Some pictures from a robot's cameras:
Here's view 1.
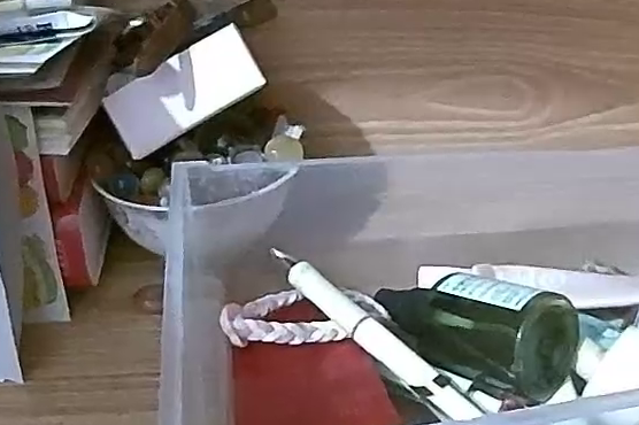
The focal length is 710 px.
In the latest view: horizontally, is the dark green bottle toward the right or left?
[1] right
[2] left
[1] right
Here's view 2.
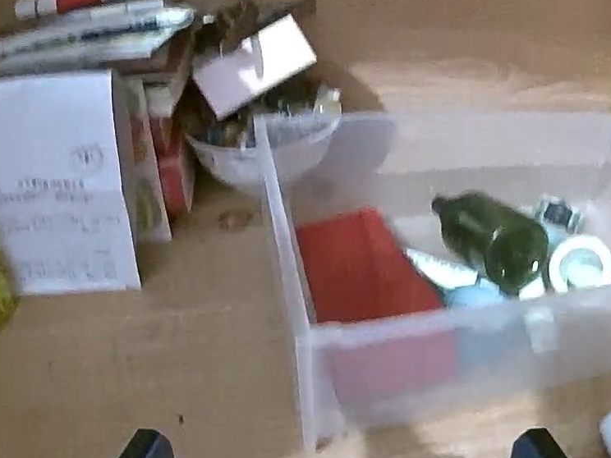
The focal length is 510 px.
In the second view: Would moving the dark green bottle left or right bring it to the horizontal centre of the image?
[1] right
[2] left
[2] left
